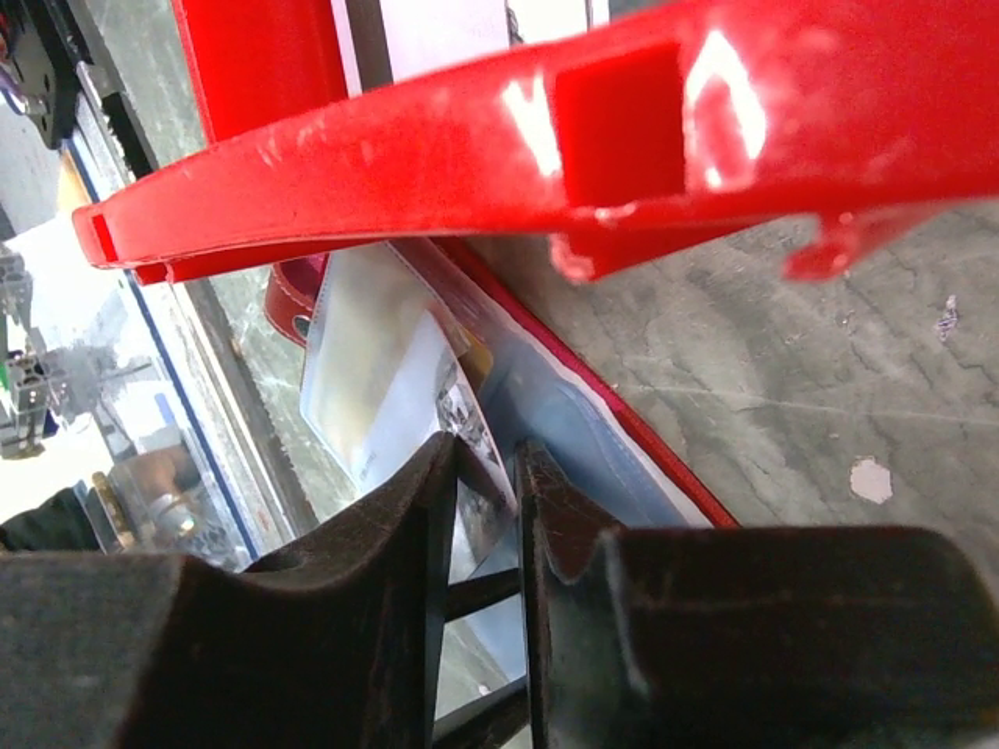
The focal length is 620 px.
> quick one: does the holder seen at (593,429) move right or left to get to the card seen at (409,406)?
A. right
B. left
B.
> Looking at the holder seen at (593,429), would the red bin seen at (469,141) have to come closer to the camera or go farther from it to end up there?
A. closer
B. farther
B.
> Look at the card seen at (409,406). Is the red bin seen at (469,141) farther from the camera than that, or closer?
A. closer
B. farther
A.
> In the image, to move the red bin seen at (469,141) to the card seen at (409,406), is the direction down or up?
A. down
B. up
A.
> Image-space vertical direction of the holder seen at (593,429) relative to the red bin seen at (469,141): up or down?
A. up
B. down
B.
